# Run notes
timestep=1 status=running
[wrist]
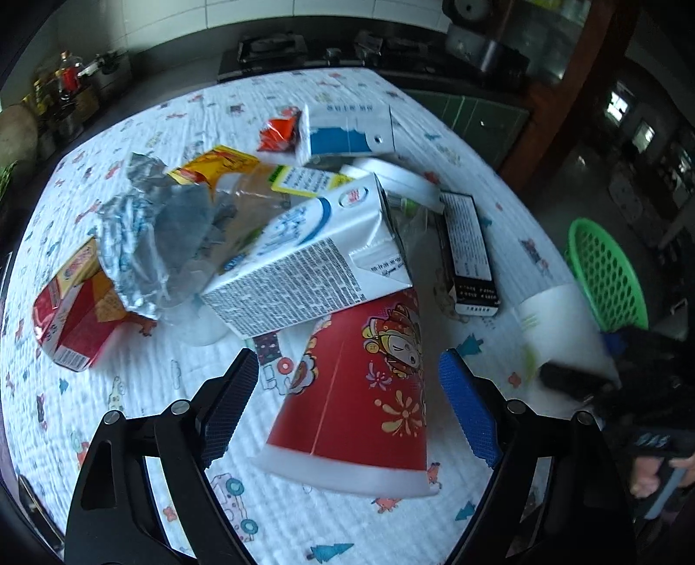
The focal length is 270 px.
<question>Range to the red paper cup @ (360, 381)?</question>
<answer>10.4 cm</answer>
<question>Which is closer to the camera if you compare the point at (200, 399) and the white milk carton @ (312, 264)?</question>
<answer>the point at (200, 399)</answer>
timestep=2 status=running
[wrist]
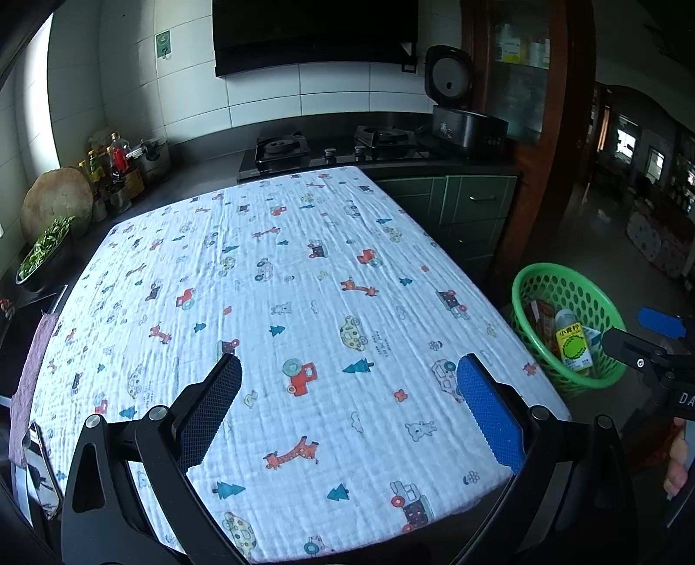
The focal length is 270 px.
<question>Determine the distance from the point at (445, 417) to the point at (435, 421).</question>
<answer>1.2 cm</answer>
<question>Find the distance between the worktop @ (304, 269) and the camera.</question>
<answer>38.7 cm</answer>
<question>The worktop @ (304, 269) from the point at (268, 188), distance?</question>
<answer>35.3 cm</answer>
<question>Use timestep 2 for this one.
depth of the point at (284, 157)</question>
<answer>86.7 cm</answer>
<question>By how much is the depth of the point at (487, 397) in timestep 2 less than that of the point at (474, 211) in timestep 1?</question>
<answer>15.5 cm</answer>
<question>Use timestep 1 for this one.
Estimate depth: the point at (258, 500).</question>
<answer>12.1 cm</answer>
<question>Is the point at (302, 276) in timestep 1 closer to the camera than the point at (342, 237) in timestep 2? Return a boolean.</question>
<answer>true</answer>
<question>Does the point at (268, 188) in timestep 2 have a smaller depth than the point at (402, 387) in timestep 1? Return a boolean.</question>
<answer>false</answer>
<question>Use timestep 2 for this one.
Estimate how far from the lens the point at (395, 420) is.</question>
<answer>22.3 cm</answer>
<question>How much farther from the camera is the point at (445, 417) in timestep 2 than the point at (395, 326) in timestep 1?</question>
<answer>9.4 cm</answer>
